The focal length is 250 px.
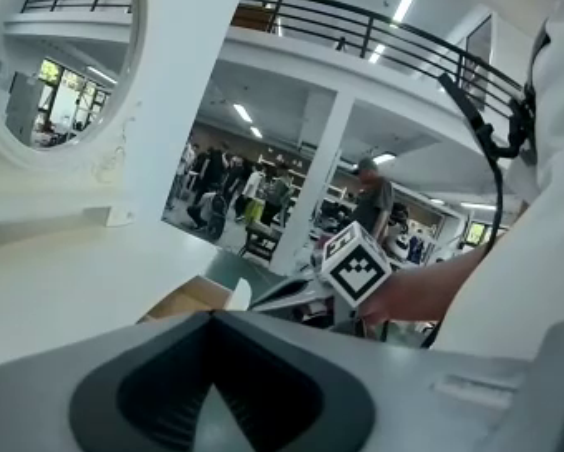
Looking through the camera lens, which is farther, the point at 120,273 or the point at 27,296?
the point at 120,273

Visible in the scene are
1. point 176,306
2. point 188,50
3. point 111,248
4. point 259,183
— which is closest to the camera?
point 111,248

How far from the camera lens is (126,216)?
2.365ft

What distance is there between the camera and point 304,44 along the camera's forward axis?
284.0 cm

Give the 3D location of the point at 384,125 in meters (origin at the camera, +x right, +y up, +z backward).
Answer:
(1.556, 1.413, -3.608)

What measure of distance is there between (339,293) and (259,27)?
156.85 inches

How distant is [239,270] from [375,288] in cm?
275.4

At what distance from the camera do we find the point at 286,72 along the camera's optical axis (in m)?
2.95

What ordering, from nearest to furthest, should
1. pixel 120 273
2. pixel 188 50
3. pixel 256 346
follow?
pixel 256 346
pixel 120 273
pixel 188 50

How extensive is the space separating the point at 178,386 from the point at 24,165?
2.027ft

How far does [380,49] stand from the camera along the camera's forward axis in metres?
3.25

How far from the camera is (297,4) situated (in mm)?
2969

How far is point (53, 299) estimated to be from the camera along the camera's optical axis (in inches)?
12.26

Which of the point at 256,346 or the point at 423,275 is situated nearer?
the point at 256,346

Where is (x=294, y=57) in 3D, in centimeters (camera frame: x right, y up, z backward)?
(27.6, 214.4, -290.4)

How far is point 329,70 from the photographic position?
2.91 metres

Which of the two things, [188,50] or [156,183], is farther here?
[156,183]

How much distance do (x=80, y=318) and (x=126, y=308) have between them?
10.1 cm

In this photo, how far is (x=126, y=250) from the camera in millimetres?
604

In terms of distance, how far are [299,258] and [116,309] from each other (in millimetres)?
3175

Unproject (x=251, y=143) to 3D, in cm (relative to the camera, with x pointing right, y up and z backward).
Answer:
(-61.5, 179.2, -530.3)

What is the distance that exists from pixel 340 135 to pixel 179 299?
283.5cm

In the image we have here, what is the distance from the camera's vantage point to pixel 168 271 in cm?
63.5
